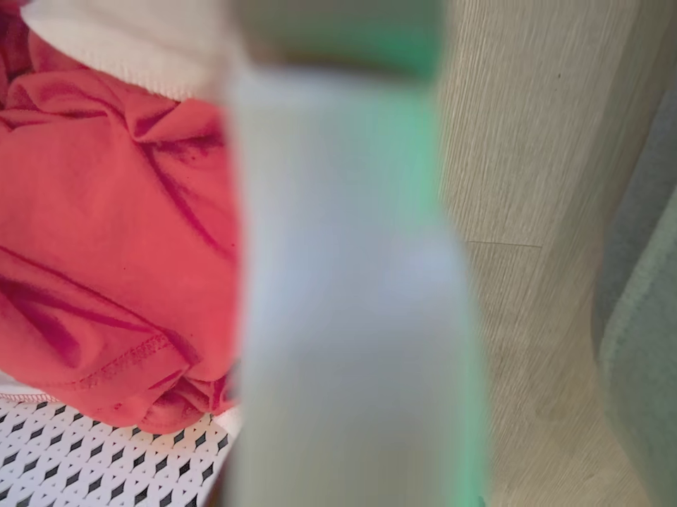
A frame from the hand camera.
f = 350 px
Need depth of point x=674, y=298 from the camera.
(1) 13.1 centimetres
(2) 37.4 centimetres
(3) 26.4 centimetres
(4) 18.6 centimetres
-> (1)
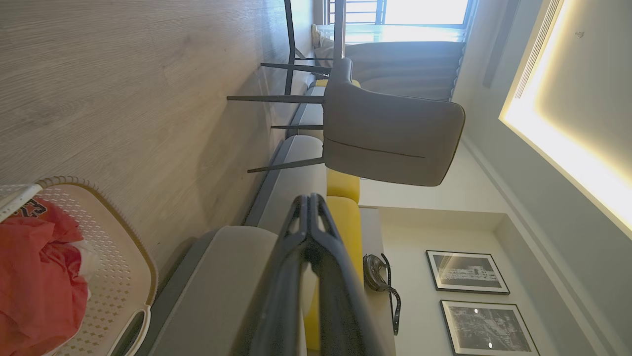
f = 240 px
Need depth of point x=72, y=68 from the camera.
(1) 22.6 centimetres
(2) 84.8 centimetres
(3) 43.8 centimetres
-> (3)
